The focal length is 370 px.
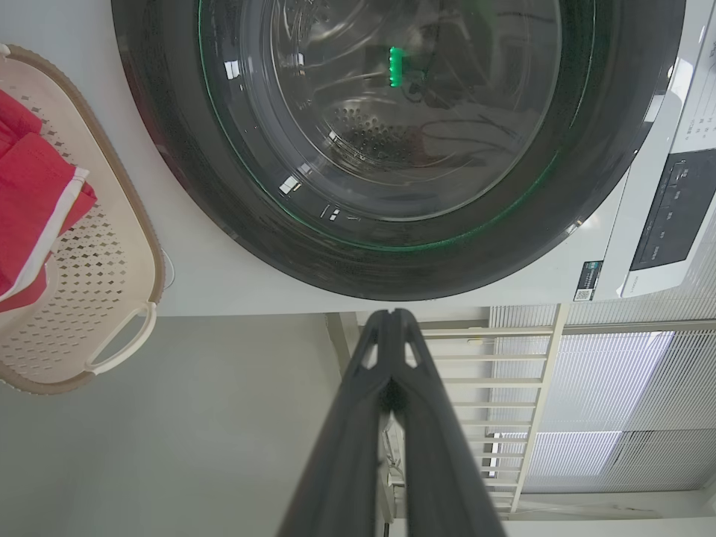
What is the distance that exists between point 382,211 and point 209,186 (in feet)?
0.647

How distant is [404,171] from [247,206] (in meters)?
0.187

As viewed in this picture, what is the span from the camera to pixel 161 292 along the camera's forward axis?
49.4 cm

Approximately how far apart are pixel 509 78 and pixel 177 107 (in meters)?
0.325

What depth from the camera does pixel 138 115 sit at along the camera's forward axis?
1.320ft

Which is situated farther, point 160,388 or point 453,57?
point 160,388

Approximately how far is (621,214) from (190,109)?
492 mm

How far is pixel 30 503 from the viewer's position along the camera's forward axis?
1.515 feet

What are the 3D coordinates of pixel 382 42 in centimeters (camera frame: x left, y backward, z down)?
(-2.7, -39.5, -24.1)

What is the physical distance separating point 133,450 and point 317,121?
24.91 inches

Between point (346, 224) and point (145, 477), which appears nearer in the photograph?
point (346, 224)

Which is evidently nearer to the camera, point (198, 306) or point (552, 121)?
point (552, 121)

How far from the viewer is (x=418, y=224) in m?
0.449

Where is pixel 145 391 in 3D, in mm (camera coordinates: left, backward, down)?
(391, -692, 229)

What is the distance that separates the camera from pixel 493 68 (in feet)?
1.213

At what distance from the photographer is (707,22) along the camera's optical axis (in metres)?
0.314

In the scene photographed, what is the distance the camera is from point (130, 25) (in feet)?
1.075

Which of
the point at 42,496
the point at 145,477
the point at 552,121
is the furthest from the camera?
the point at 145,477

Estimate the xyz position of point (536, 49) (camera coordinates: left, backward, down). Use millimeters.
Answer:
(-168, -333, -207)

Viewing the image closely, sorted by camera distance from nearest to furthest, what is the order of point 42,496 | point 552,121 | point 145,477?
point 552,121, point 42,496, point 145,477

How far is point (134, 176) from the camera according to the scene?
1.439 ft

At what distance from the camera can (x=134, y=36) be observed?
33.1cm

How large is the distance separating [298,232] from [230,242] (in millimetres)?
95
